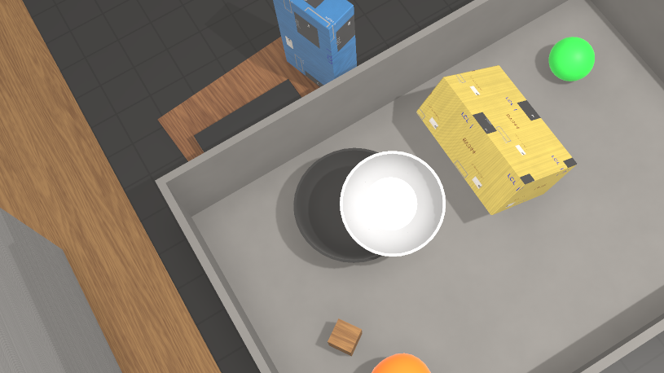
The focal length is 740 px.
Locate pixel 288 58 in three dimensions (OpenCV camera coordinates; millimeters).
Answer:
(-56, -165, 956)

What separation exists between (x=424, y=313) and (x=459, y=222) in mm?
116

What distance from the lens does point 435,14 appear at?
0.98 metres

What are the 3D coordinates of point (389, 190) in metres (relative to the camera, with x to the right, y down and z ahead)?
(0.065, 0.004, 0.836)

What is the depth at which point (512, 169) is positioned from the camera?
0.79 meters

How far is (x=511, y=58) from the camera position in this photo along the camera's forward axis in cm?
95.0

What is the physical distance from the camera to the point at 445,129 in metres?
0.84

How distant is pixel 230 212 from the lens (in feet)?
2.95

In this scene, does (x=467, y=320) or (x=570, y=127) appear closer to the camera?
(x=467, y=320)

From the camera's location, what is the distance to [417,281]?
85.7cm

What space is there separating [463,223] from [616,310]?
7.62 inches

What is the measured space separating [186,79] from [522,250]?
475 millimetres

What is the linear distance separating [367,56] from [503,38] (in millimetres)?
176

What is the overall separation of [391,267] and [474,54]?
0.30m

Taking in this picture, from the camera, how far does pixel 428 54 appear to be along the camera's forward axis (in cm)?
88.1

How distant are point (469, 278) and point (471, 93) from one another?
0.693 ft

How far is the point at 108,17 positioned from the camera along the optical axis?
1012 millimetres

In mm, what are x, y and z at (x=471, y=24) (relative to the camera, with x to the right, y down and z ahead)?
(163, -190, 874)

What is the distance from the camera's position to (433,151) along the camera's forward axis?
0.91 m
